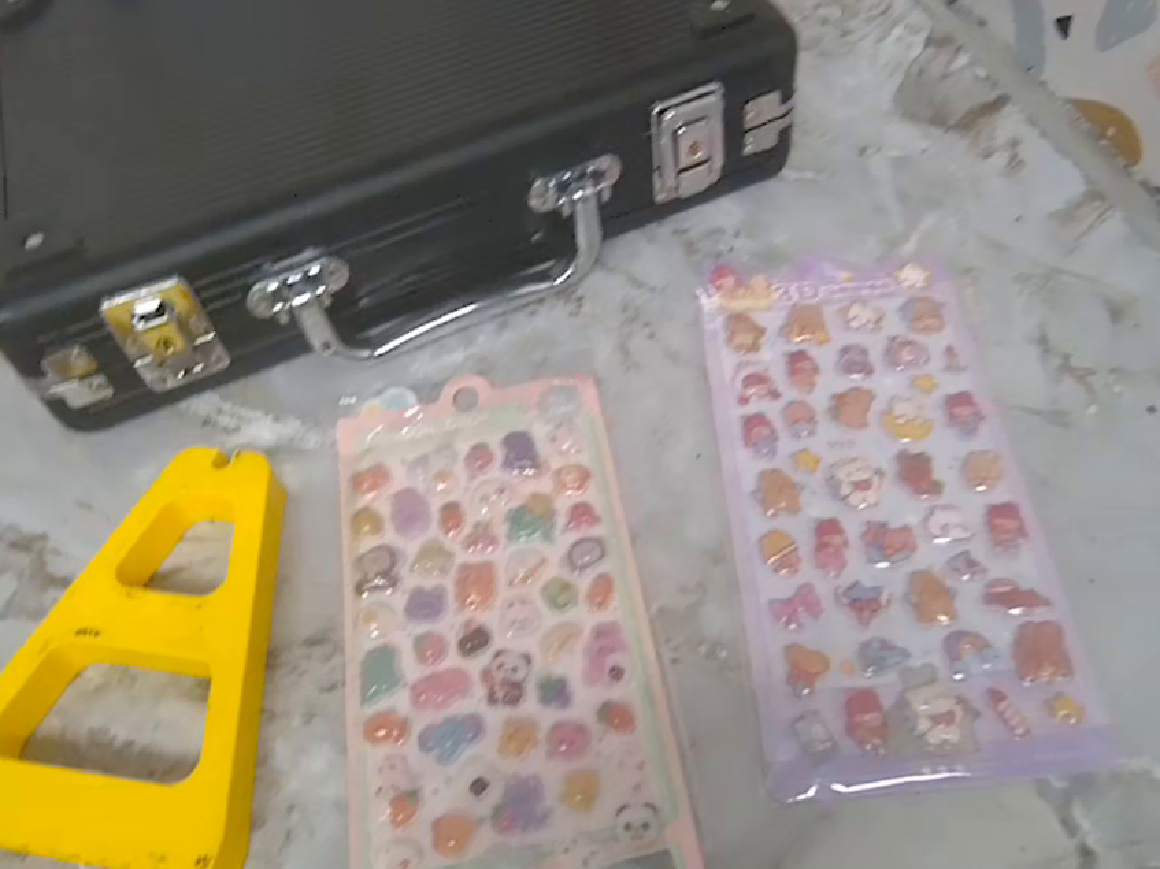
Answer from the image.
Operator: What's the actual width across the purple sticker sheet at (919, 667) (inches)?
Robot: Close to 3.7 inches.
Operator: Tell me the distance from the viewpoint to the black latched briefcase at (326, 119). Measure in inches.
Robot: Depth: 12.9 inches.
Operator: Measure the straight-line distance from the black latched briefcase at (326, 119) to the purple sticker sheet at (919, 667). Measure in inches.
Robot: About 10.4 inches apart.
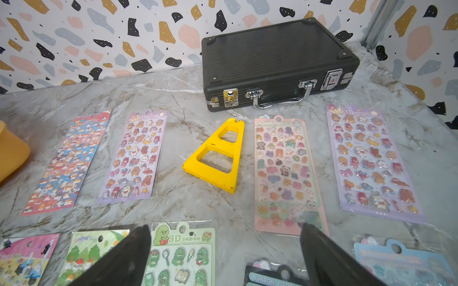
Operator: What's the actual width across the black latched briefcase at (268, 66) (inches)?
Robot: Close to 11.2 inches.
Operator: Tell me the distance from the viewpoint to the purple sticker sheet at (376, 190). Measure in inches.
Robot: Depth: 9.0 inches.
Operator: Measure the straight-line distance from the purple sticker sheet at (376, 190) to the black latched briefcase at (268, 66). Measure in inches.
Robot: About 10.1 inches apart.
